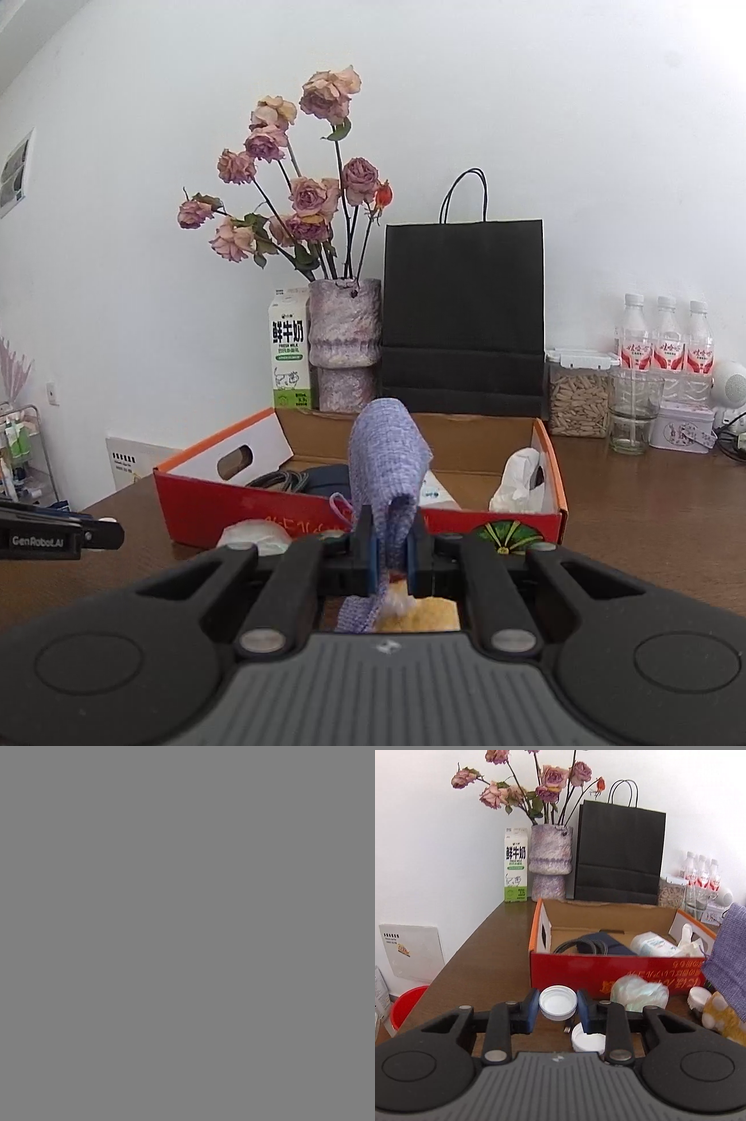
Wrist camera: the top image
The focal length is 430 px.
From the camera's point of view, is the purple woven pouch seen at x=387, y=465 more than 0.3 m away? nope
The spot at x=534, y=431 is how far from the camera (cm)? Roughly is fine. 44 cm
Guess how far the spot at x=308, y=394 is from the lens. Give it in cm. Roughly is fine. 78 cm
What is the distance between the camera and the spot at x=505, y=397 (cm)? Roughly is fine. 62 cm
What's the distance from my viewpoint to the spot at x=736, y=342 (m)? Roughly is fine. 0.56 m
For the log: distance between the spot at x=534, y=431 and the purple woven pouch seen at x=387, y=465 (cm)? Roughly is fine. 36 cm
